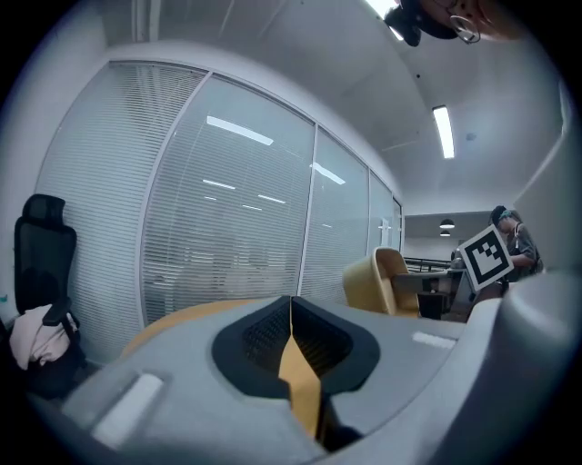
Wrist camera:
> What's the z-distance of the spot at pixel [356, 261] from the camera?
158.4 cm.
> camera to the spot at pixel [291, 206] distance pls
106.7 cm.
> What distance separates the spot at pixel [303, 111] from the camera?
114.0 cm.
> Now determine: the spot at pixel [346, 123] or the spot at pixel [283, 287], which is farther from the camera?
The spot at pixel [346, 123].
> What depth would a depth sensor at the camera report for the spot at pixel [395, 218]?
264.5 cm.
> depth from camera for the spot at pixel [282, 240]
102.2 cm.
